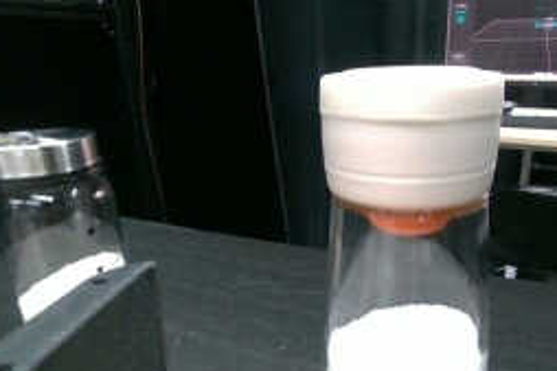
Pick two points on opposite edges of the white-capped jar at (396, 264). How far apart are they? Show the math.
Actual span ≈ 5.0 cm
Edges: (330, 264), (483, 264)
Span in pixels = 483 − 330 = 153 px
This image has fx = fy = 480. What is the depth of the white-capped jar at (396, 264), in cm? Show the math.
Depth = focal length × actual span ÷ span in pixels = 480 × 5.0 ÷ 153 = 15.7 cm
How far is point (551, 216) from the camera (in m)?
0.71
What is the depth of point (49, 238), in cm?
21.1
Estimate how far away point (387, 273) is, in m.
0.15
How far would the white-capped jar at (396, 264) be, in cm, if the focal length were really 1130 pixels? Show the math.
Depth = focal length × actual span ÷ span in pixels = 1130 × 5.0 ÷ 153 = 36.9 cm
